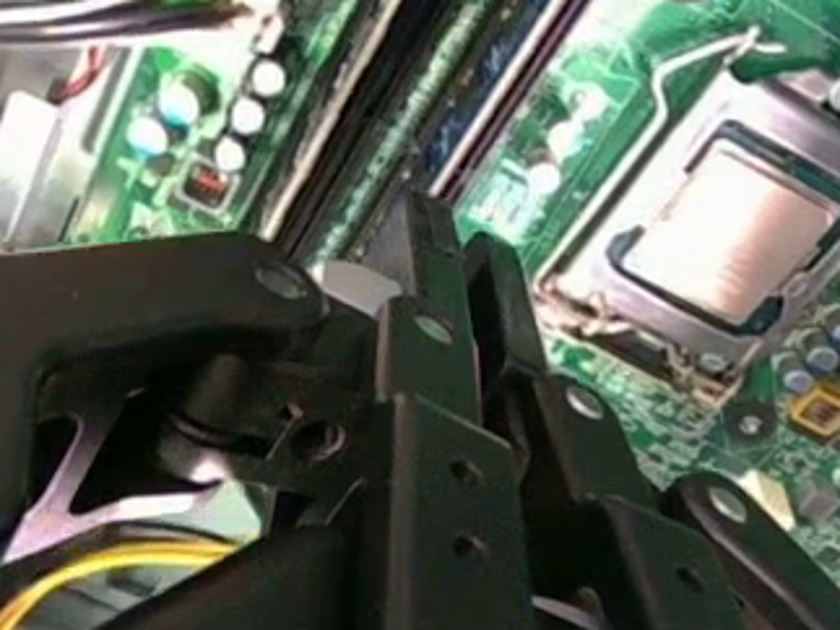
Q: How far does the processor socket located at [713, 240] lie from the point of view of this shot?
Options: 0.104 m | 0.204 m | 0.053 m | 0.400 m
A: 0.204 m
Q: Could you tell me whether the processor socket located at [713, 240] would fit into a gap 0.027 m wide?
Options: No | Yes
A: No
